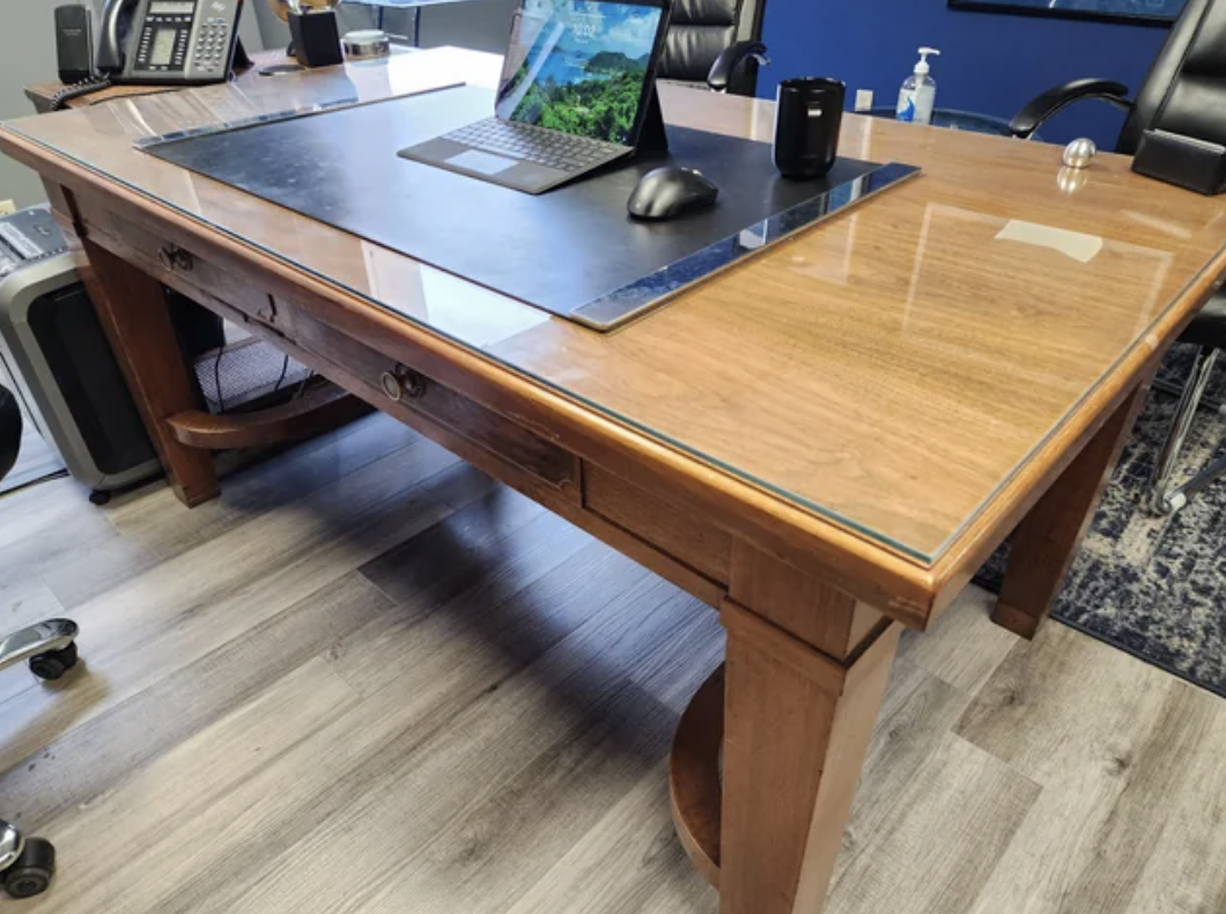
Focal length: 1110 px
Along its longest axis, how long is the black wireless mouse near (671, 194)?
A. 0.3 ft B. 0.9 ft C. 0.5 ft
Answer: A. 0.3 ft
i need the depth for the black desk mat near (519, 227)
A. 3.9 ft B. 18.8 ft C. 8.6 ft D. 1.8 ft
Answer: A. 3.9 ft
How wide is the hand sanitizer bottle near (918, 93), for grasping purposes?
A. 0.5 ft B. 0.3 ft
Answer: B. 0.3 ft
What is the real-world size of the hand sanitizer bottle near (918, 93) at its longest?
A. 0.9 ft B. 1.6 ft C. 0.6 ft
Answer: C. 0.6 ft
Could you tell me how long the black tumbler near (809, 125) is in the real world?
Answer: 0.4 ft
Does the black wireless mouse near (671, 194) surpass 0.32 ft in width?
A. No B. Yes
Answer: A. No
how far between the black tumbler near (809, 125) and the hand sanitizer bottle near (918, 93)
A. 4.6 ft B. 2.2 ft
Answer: A. 4.6 ft
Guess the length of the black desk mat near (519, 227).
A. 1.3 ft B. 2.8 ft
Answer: B. 2.8 ft
